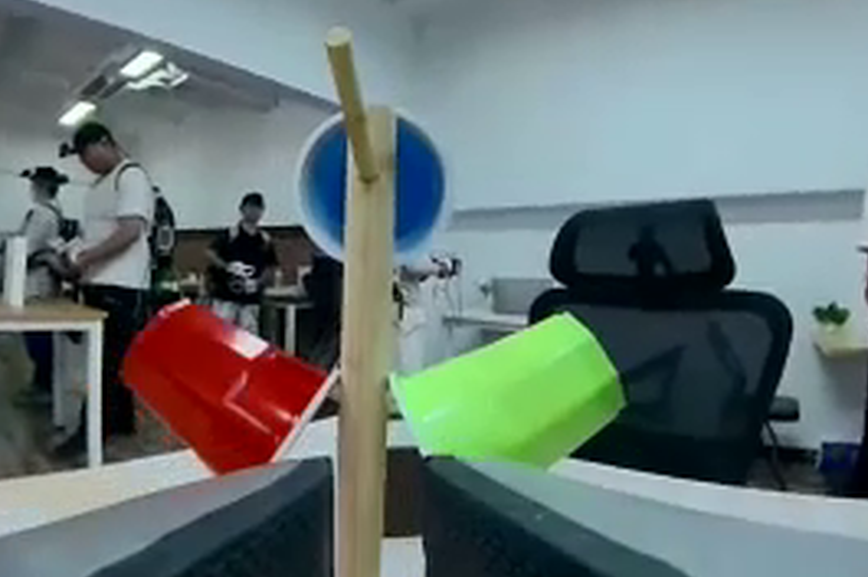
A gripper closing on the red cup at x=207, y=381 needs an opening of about 5.3 centimeters.
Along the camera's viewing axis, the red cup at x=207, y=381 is 18.7 centimeters out.
